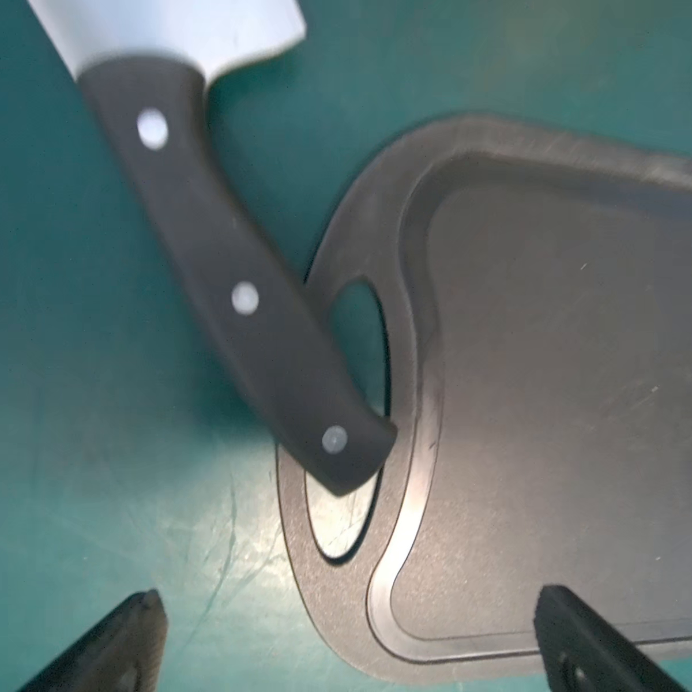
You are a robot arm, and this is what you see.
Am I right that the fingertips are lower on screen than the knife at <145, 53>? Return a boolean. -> True
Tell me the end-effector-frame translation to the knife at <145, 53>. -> 0.054 m left, 0.112 m up and 0.064 m forward
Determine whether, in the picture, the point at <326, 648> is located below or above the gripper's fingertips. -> Below
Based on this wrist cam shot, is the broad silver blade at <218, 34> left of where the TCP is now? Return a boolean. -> True
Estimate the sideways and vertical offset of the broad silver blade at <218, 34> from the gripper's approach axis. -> 0.037 m left and 0.117 m up
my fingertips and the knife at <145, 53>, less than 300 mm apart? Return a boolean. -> True
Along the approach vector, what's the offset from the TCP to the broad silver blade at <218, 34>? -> About 0.072 m
